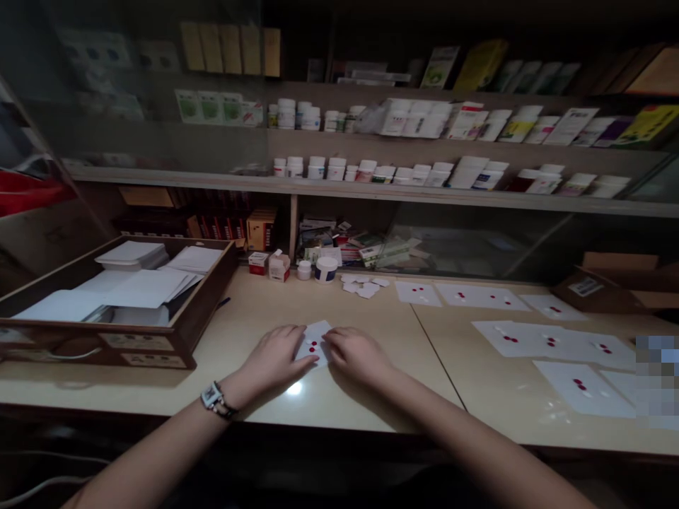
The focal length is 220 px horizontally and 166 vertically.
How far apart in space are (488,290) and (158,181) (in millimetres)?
888

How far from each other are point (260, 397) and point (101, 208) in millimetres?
666

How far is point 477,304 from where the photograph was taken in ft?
2.063

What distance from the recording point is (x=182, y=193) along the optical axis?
587 millimetres

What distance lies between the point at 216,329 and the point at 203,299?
0.314 feet

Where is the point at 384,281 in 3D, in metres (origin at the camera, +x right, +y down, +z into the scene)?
(0.114, 0.098, 0.641)

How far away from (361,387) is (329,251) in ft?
1.411

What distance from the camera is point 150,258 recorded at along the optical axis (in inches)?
18.09

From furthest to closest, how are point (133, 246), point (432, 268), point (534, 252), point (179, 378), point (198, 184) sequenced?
point (534, 252) > point (432, 268) > point (133, 246) > point (198, 184) > point (179, 378)

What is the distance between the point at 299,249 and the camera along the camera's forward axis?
0.687 metres

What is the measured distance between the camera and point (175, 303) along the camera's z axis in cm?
36.3

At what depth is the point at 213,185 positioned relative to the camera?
1.417ft

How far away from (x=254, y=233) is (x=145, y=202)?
1.052 feet

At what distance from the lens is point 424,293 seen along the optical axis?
2.065ft

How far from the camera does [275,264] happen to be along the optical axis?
53.5cm

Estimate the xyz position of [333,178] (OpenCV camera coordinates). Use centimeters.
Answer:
(-1.8, -21.9, 49.1)

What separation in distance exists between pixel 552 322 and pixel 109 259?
104.7cm

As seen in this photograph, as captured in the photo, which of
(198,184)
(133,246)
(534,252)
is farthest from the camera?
(534,252)

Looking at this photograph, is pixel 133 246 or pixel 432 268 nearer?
pixel 133 246

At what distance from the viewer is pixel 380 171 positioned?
0.486 meters

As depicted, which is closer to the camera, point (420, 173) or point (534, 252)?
point (420, 173)

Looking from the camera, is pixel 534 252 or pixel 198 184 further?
pixel 534 252

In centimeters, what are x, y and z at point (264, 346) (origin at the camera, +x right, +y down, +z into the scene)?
(-12.2, 19.7, 34.4)
